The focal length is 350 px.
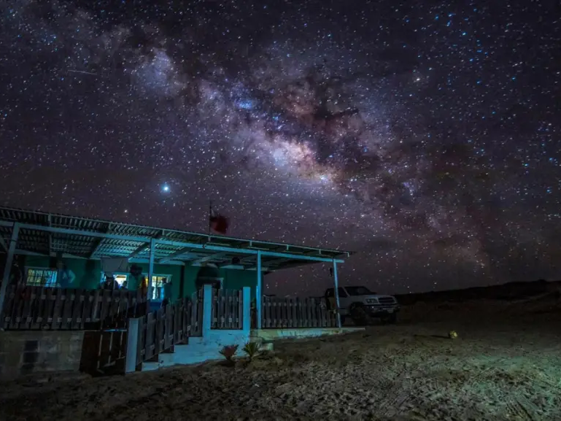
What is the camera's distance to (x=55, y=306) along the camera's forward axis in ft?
31.3

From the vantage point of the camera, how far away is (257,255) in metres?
14.9

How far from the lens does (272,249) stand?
16.5 m

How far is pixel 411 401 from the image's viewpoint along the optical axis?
5.85m

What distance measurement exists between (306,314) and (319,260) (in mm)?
3086

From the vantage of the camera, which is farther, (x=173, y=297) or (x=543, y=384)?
(x=173, y=297)

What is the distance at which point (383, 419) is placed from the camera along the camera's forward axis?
5.01m

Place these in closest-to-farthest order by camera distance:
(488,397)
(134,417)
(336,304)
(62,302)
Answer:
(134,417)
(488,397)
(62,302)
(336,304)

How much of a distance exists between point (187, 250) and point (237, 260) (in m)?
3.22

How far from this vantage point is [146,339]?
8547 millimetres

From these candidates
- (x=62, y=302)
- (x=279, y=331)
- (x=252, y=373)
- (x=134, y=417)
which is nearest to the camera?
(x=134, y=417)

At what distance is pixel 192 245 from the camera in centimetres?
1362

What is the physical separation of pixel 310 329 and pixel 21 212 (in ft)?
37.6

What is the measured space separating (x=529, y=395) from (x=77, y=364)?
10344mm

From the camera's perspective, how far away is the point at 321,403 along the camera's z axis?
5.72 meters

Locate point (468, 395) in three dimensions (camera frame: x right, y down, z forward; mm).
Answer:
(3246, 3217, 6239)

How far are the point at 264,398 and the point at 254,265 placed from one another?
47.5 feet

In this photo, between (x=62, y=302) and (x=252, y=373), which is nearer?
(x=252, y=373)

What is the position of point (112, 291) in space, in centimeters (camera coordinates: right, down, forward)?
(-533, 259, 1066)

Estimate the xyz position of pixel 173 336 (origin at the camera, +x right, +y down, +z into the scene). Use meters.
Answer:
(-2.91, 3.42, 9.17)

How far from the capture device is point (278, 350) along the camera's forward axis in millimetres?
10946

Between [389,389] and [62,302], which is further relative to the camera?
[62,302]

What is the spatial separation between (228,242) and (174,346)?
6222 millimetres
